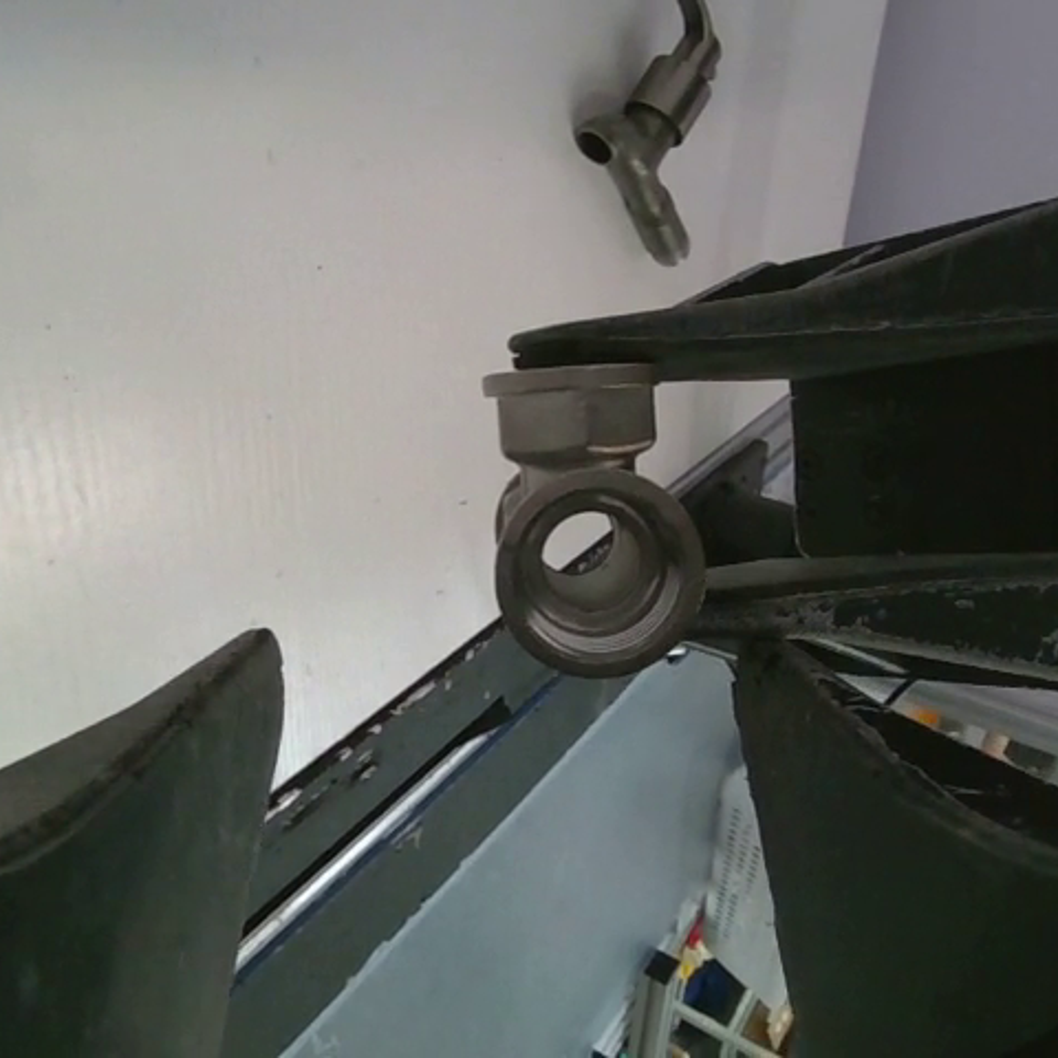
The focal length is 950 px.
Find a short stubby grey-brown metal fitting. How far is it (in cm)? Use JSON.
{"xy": [594, 618], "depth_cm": 12.1}
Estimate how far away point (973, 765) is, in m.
0.091
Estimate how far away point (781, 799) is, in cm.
12.1
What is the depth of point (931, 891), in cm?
7.8
